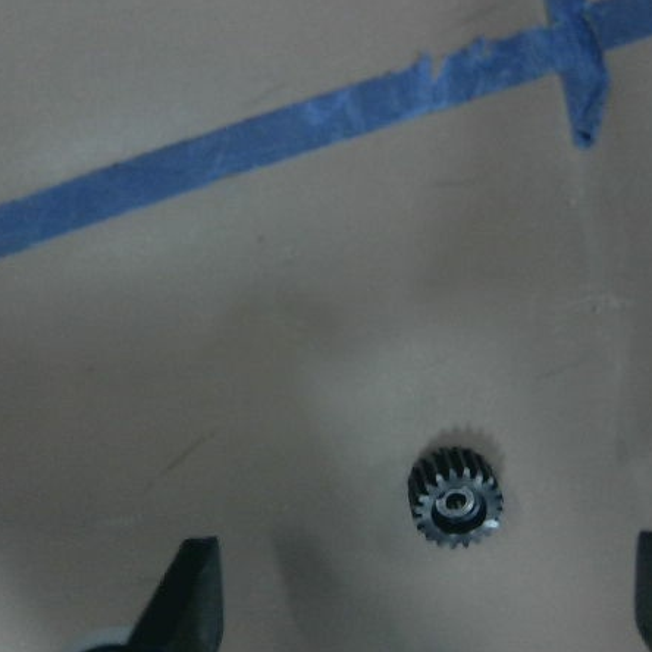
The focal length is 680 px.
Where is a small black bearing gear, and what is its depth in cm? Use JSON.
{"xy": [457, 501], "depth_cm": 16.3}
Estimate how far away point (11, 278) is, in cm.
14.2
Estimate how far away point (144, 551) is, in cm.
16.6
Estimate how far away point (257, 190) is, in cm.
14.1
